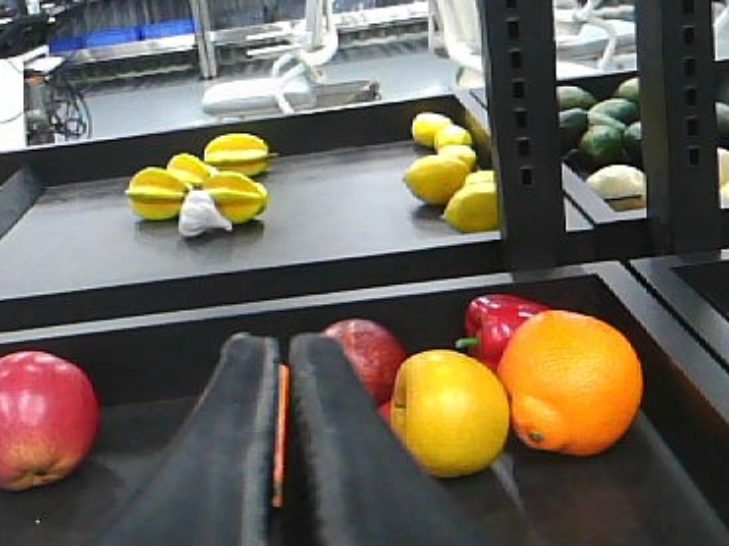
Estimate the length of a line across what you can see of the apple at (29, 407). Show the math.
Physical size ≈ 9.6 cm
Opposite edges: (16, 352), (48, 481)
Size in the image = √((48 − 16)² + (481 − 352)²) = 133 px
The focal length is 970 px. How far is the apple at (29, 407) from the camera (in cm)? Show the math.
Depth = focal length × physical size / size in the image = 970 × 9.6 / 133 = 70.0 cm
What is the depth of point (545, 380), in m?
0.646
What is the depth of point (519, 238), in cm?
83.2
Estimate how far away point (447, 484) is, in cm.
65.3
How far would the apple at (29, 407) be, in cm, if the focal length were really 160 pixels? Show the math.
Depth = focal length × physical size / size in the image = 160 × 9.6 / 133 = 11.5 cm
